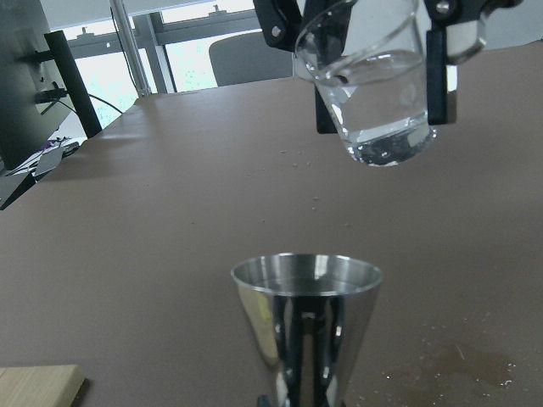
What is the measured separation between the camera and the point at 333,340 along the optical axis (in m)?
0.11

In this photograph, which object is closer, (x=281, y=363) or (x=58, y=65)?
(x=281, y=363)

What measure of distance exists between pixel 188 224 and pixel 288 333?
1.389 ft

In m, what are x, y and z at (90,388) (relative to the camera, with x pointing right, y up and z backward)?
(-0.146, -0.147, -0.315)

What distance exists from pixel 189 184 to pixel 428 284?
0.39 meters

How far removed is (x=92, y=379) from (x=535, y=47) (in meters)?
1.25

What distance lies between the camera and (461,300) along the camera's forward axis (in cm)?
33.7

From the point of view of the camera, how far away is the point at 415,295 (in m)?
0.35

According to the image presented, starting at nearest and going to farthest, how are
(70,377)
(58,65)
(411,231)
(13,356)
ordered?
(70,377)
(13,356)
(411,231)
(58,65)

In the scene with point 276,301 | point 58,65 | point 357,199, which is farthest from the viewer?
point 58,65

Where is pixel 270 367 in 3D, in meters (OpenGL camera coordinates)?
(-0.001, -0.047, -0.114)

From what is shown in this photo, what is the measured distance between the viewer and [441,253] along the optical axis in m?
0.39

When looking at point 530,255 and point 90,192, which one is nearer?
point 530,255

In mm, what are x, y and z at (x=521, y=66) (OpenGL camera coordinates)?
(578, 323, -909)

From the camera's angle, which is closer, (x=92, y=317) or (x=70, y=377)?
(x=70, y=377)

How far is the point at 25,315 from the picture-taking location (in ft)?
1.33

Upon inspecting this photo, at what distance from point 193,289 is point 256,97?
72.4 centimetres

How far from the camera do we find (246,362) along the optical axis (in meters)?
0.32

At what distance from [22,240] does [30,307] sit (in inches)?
6.67

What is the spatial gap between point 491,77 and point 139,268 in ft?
2.77

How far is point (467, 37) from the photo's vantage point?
153mm

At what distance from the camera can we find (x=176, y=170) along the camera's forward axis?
2.220ft

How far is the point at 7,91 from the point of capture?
72.7 centimetres
